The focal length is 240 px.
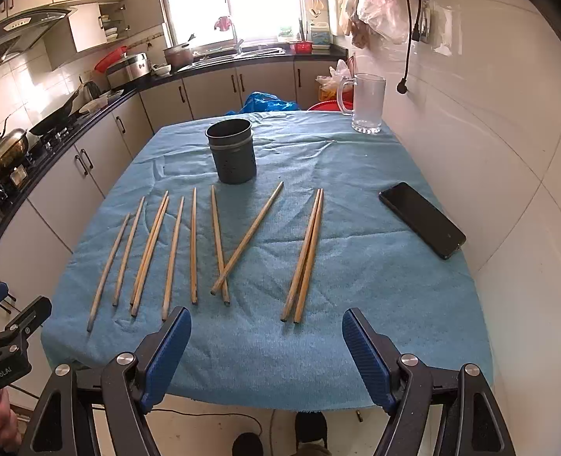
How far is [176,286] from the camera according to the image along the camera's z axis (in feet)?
0.956

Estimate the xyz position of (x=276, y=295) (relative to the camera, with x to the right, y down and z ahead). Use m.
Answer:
(-0.005, 0.081, 0.281)

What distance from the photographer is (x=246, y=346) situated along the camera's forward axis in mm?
236

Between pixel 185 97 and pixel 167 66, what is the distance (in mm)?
356

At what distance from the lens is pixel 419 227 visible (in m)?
0.333

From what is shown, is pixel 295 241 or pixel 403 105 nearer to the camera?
pixel 295 241

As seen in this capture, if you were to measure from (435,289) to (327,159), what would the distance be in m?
0.323

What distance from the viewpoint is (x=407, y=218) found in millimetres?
349

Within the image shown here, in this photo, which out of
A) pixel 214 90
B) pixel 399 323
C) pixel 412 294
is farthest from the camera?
pixel 214 90

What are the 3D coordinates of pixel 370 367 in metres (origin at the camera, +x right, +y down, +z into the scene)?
(0.038, 0.056, 0.082)

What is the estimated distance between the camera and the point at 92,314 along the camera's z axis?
250 millimetres

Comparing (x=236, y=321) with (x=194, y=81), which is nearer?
(x=236, y=321)

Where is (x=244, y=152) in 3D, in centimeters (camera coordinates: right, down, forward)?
(-6.1, -13.0, 39.5)

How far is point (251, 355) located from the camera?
22.9 cm

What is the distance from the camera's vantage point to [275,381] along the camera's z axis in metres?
0.209

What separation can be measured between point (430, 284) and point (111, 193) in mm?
644

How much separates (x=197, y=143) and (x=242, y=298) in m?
0.450

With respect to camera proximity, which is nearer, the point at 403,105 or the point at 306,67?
the point at 403,105

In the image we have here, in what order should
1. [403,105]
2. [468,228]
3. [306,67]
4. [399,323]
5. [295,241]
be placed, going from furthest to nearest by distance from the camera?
[306,67]
[403,105]
[468,228]
[295,241]
[399,323]

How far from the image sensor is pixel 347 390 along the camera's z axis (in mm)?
197

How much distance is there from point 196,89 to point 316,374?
1.692 meters

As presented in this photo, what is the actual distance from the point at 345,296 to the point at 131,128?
1.662m

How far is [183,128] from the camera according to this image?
65.4cm
